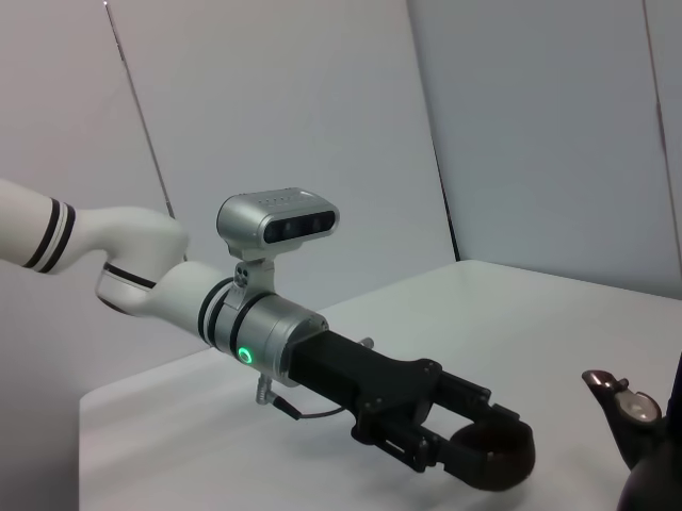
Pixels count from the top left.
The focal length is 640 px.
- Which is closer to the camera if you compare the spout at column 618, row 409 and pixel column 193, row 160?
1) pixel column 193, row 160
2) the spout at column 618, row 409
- 2
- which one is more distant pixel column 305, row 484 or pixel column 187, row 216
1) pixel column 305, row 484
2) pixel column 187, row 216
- 2
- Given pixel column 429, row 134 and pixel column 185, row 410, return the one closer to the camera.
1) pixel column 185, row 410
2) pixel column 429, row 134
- 1
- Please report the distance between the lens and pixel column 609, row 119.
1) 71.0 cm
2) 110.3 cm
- 1
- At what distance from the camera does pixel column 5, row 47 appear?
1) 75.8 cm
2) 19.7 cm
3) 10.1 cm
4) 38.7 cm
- 1
